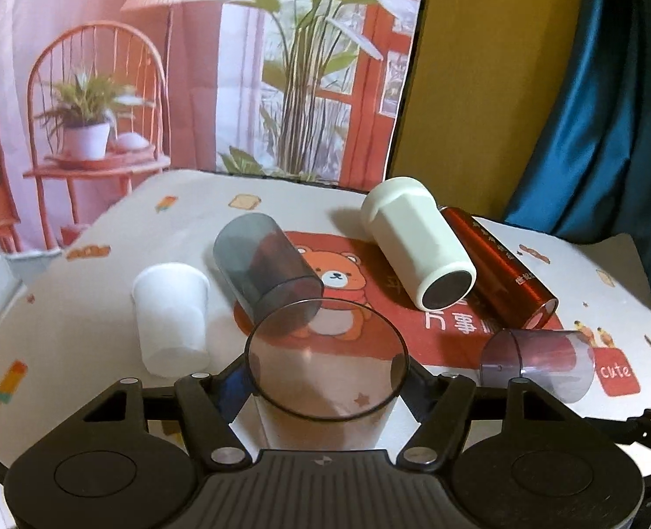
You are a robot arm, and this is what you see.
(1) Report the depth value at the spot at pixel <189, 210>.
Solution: ~41.6 cm
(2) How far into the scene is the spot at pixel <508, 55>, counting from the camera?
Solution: ~42.6 cm
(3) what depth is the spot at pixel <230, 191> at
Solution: ~47.2 cm
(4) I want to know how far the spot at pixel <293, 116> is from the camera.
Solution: ~63.5 cm
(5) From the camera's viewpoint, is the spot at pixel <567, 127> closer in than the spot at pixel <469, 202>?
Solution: yes
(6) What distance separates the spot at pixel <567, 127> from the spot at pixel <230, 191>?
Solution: ~56.1 cm
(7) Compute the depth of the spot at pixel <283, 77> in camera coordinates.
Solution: ~58.2 cm
